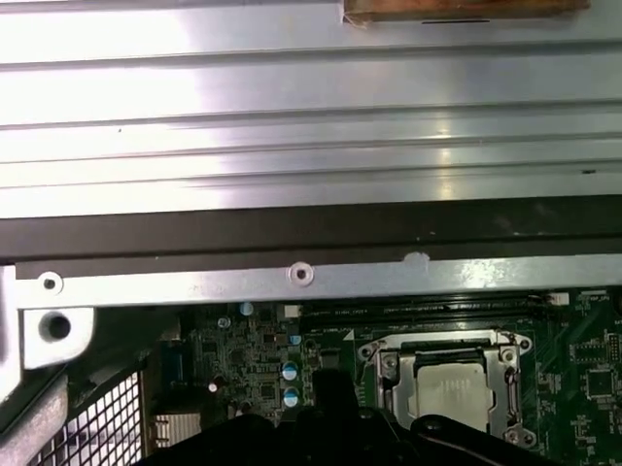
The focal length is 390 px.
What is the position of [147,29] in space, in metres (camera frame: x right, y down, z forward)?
(-0.104, -0.133, 0.245)

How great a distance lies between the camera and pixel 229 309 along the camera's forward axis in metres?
0.22

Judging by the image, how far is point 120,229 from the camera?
2.96 inches

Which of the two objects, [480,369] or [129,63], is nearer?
[480,369]

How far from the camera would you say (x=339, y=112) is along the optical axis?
0.823 ft

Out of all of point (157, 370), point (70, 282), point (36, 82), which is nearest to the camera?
point (70, 282)

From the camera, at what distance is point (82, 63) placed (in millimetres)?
245

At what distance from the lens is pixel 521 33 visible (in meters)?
0.25

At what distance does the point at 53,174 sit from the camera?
245 millimetres

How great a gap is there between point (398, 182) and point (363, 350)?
11.1cm

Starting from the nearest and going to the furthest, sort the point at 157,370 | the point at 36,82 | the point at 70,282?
the point at 70,282 → the point at 157,370 → the point at 36,82

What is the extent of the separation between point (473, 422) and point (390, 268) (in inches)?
7.44

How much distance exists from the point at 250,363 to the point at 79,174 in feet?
0.53

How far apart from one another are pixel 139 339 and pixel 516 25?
0.29 metres

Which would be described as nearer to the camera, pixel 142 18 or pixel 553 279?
pixel 553 279

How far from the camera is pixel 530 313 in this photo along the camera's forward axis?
224mm

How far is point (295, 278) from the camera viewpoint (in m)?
0.08

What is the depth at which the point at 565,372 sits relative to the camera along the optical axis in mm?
226

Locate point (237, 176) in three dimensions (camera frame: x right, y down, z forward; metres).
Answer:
(-0.047, -0.040, 0.252)

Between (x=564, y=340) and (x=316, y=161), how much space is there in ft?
0.61

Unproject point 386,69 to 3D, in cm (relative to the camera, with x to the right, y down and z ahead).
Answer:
(5.0, -10.9, 25.0)

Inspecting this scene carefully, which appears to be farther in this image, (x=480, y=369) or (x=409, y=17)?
(x=409, y=17)

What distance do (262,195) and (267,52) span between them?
9.2 centimetres
